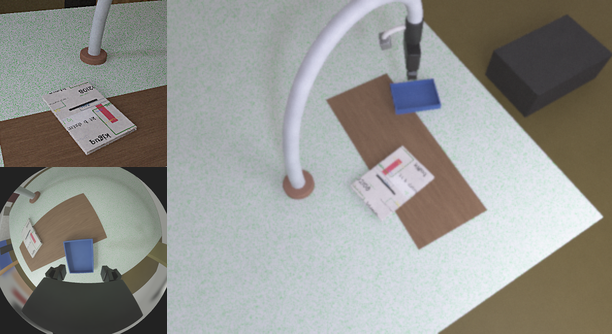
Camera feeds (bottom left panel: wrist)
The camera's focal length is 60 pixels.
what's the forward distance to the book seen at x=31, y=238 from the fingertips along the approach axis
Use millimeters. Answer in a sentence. The forward offset of the book seen at x=31, y=238 from the gripper's fingertips along the approach axis is 121 mm.
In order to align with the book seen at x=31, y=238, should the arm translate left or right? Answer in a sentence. To reach the book seen at x=31, y=238, the hand has to go left.
